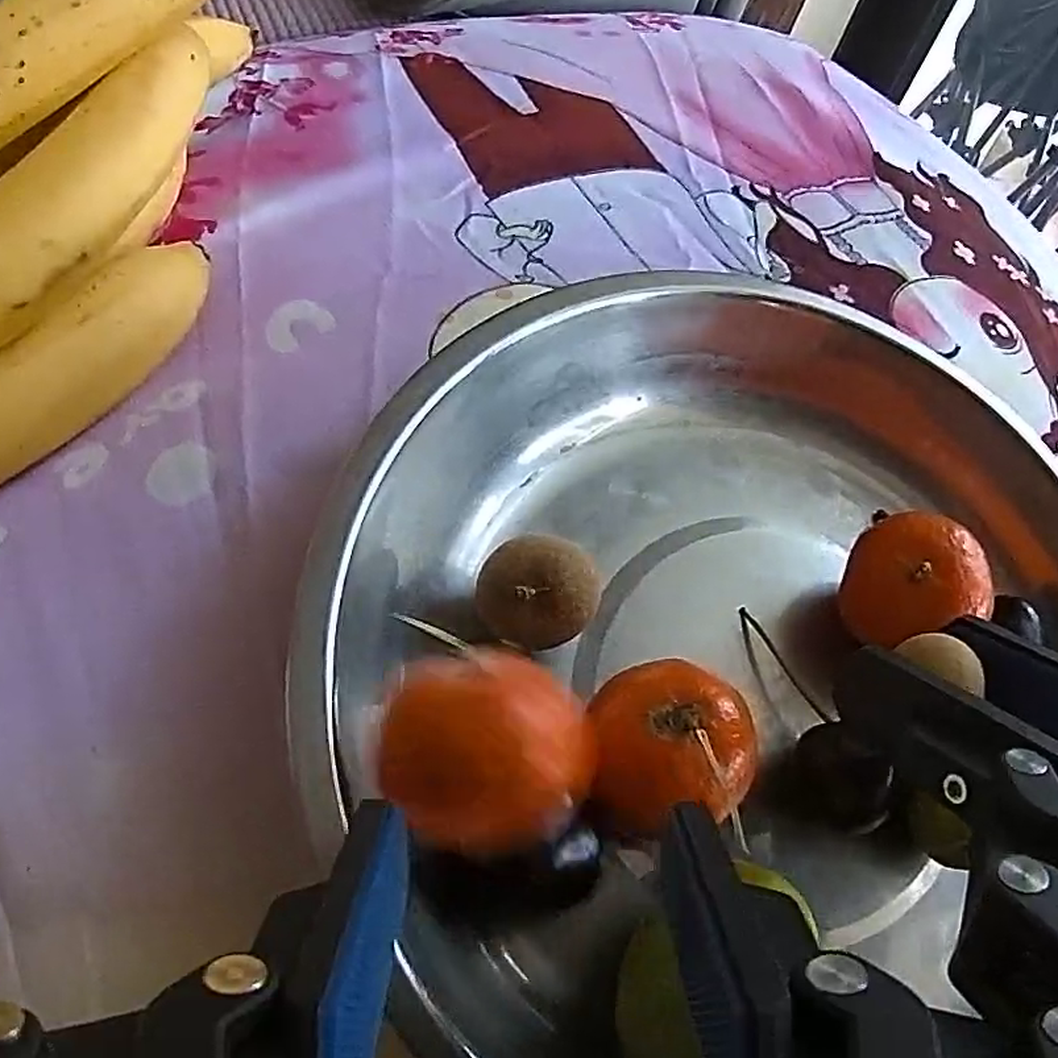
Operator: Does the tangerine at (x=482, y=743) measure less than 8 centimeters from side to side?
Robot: Yes.
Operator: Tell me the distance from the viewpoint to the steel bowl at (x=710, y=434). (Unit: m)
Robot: 0.222 meters.
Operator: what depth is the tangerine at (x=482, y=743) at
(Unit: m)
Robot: 0.128 meters.
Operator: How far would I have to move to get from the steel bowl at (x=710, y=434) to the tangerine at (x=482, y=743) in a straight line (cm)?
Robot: 13.3 centimeters.
